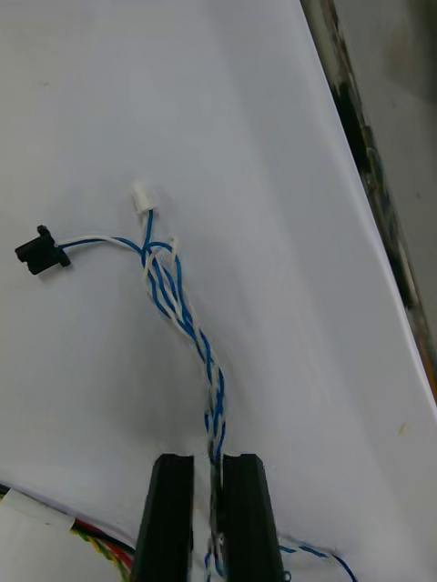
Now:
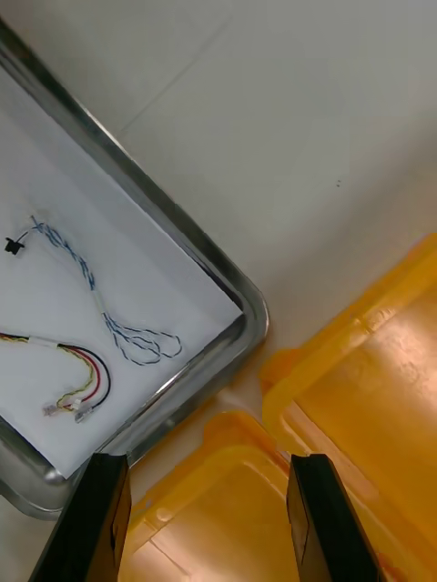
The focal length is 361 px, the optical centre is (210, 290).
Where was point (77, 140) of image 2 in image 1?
[328, 65]
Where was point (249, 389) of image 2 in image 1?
out of view
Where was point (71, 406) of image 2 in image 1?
out of view
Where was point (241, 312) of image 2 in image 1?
out of view
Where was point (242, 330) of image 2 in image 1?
out of view
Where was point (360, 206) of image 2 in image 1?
out of view
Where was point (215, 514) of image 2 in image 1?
out of view
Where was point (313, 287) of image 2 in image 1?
out of view
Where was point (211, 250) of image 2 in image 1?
out of view
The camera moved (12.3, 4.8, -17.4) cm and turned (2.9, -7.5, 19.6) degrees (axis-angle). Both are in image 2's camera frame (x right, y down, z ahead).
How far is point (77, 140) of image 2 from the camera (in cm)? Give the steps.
Match in image 1: (328, 65)
Lens distortion: too large to triangulate
Depth: about 26.9 cm
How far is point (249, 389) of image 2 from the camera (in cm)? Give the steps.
Match in image 1: out of view, so can't triangulate
Depth: about 30.3 cm
